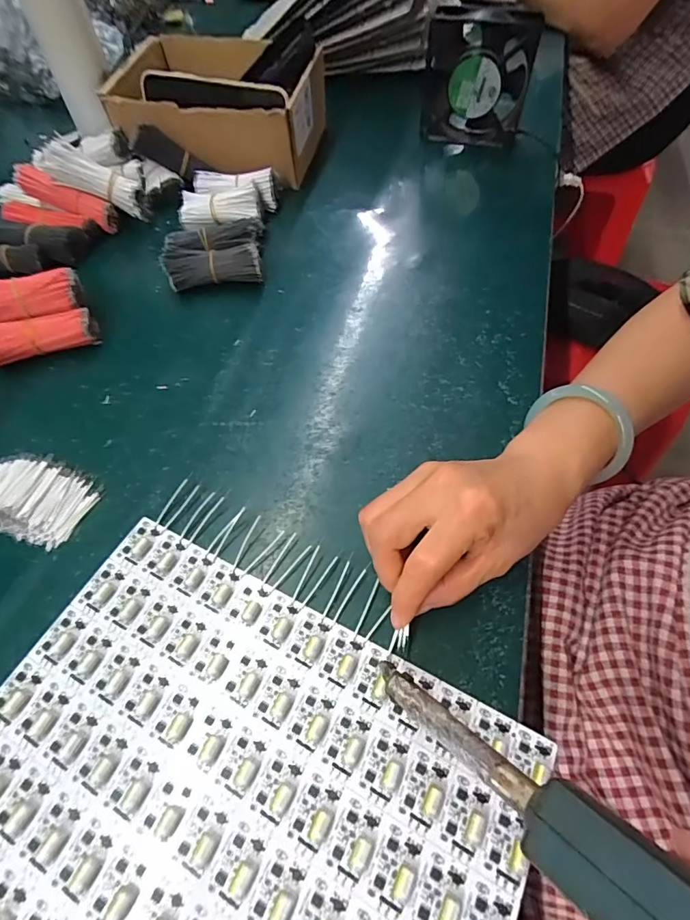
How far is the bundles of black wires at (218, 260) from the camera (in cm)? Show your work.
Endpoints: (160, 260), (261, 249)
Actual size ≈ 10.2 cm
Apparent size = √((261 − 160)² + (260 − 249)²) = 102 px
Focal length ≈ 460 px
Depth = focal length × actual size / apparent size = 460 × 10.2 / 102 = 46.0 cm
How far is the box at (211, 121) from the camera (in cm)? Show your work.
Endpoints: (105, 80), (324, 133)
Actual size ≈ 27.9 cm
Apparent size = √((324 − 105)² + (133 − 80)²) = 225 px
Depth = focal length × actual size / apparent size = 460 × 27.9 / 225 = 57.0 cm
